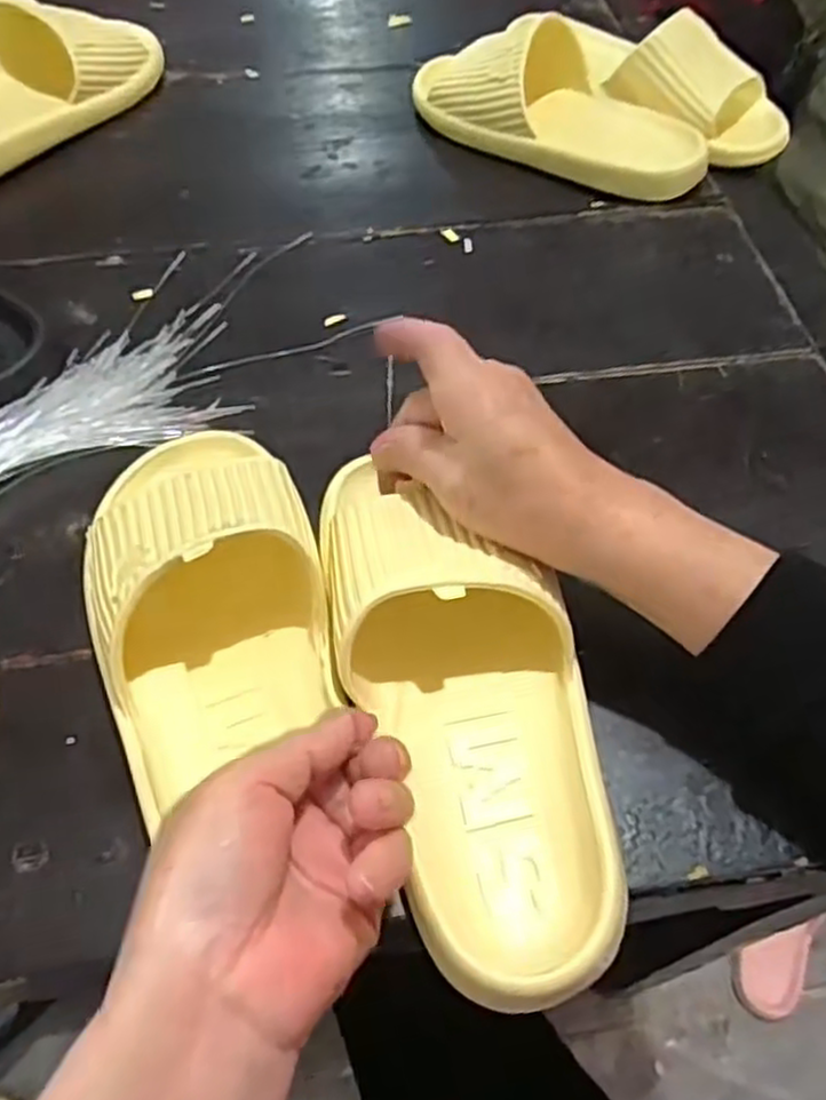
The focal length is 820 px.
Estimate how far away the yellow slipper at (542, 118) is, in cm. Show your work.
Edge pixels: (420, 67), (709, 163)
Physical size parallel to the image plane ~ 22.5 cm
Size in pixels = sqrt((709 - 420)**2 + (163 - 67)**2) = 305 px
Distance = focal length * physical size / size in pixels = 820 * 22.5 / 305 = 60.5 cm
